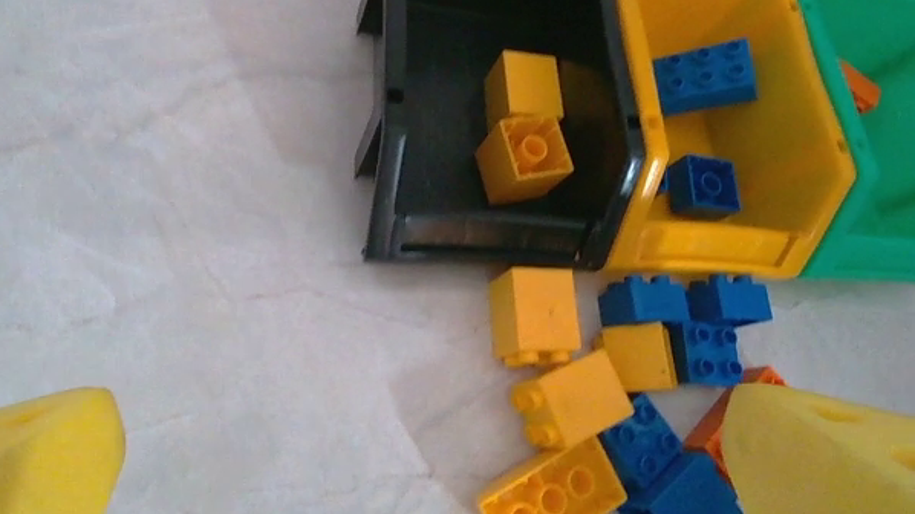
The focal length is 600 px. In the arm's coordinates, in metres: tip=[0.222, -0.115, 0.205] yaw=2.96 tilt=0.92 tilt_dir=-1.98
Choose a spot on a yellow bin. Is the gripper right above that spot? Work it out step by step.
Yellow bin: pixel (770, 152)
Where the gripper would land: (291, 450)
Gap right in the image ~ 0.250 m
Gap up in the image ~ 0.156 m
Image right, in the arm's axes = (cos(yaw), sin(yaw)) = (cos(2.96), sin(2.96)) = (-0.984, 0.181)
Image up, in the arm's axes = (-sin(yaw), cos(yaw)) = (-0.181, -0.984)
Move = gap right * image right + gap up * image up = 0.250 * (-0.984, 0.181) + 0.156 * (-0.181, -0.984) = (-0.274, -0.108) m
Goal = tip + move = (0.222, -0.115) + (-0.274, -0.108) = (-0.052, -0.223) m
Distance to move = sqrt((-0.274)**2 + (-0.108)**2) = 0.295 m
Lined up (within 0.02 m)? 0.295 >= 0.02, so no
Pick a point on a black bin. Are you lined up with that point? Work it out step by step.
Black bin: pixel (395, 129)
Where the gripper would land: (291, 450)
Gap right in the image ~ 0.023 m
Gap up in the image ~ 0.117 m
Image right, in the arm's axes = (cos(yaw), sin(yaw)) = (cos(2.96), sin(2.96)) = (-0.984, 0.181)
Image up, in the arm's axes = (-sin(yaw), cos(yaw)) = (-0.181, -0.984)
Move = gap right * image right + gap up * image up = 0.023 * (-0.984, 0.181) + 0.117 * (-0.181, -0.984) = (-0.044, -0.111) m
Goal = tip + move = (0.222, -0.115) + (-0.044, -0.111) = (0.178, -0.226) m
Distance to move = sqrt((-0.044)**2 + (-0.111)**2) = 0.119 m
Lined up (within 0.02 m)? 0.119 >= 0.02, so no
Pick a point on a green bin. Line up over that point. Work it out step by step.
Green bin: pixel (869, 14)
Where the gripper would land: (291, 450)
Gap right in the image ~ 0.333 m
Gap up in the image ~ 0.253 m
Image right, in the arm's axes = (cos(yaw), sin(yaw)) = (cos(2.96), sin(2.96)) = (-0.984, 0.181)
Image up, in the arm's axes = (-sin(yaw), cos(yaw)) = (-0.181, -0.984)
Move = gap right * image right + gap up * image up = 0.333 * (-0.984, 0.181) + 0.253 * (-0.181, -0.984) = (-0.373, -0.189) m
Goal = tip + move = (0.222, -0.115) + (-0.373, -0.189) = (-0.151, -0.304) m
Distance to move = sqrt((-0.373)**2 + (-0.189)**2) = 0.418 m
Lined up before moving (within 0.02 m)? 0.418 >= 0.02, so no
